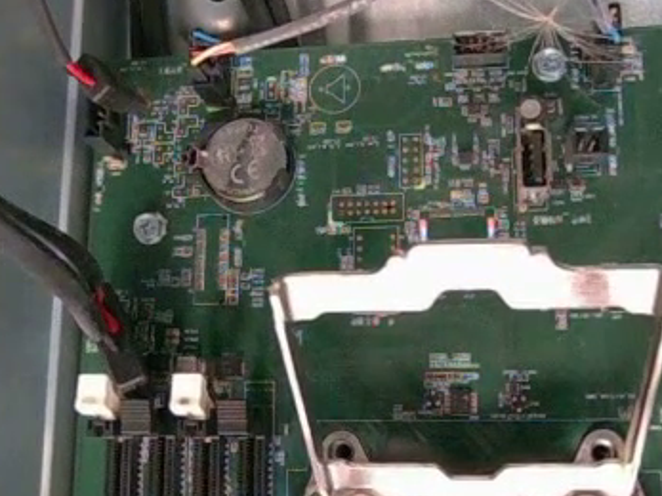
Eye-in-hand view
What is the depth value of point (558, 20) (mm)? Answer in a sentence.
That's 169 millimeters.
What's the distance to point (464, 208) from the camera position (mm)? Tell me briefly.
Looks like 171 millimeters.
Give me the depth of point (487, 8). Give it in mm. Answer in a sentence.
It's about 195 millimeters away.
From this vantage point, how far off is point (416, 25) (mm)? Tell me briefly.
Maybe 198 millimeters.
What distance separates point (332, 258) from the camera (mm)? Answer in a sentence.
The camera is 174 millimeters from point (332, 258).
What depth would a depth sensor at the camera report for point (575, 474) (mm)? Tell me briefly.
Roughly 144 millimeters.
